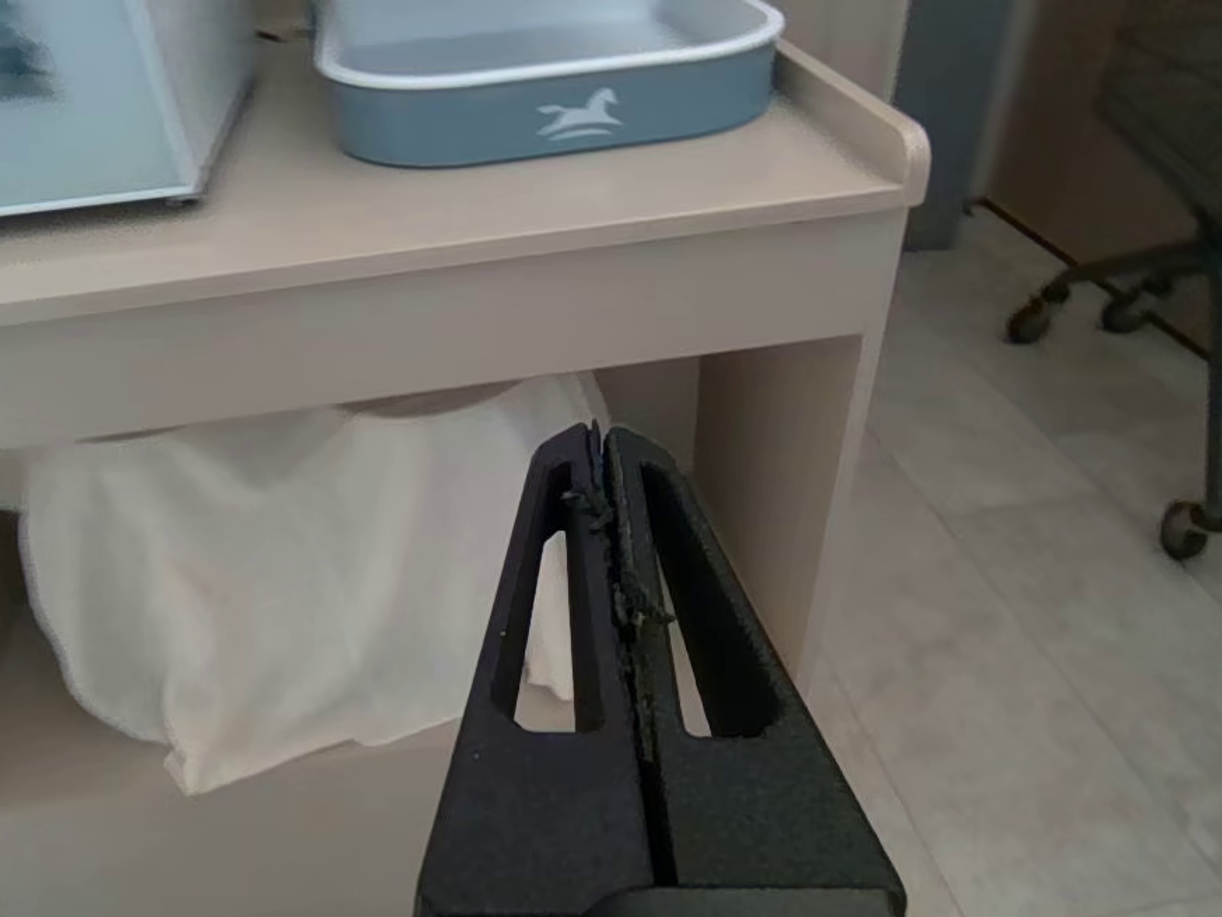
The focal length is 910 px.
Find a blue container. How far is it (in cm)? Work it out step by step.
Pixel: (482, 81)
Endpoints: (333, 83), (771, 83)
Apparent size = 771 − 333 = 438 px
Physical size ≈ 31.1 cm
Depth = focal length × physical size ÷ apparent size = 910 × 31.1 ÷ 438 = 64.6 cm
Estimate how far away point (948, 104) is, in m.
2.207
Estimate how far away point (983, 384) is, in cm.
183.7
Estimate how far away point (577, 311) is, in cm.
58.3
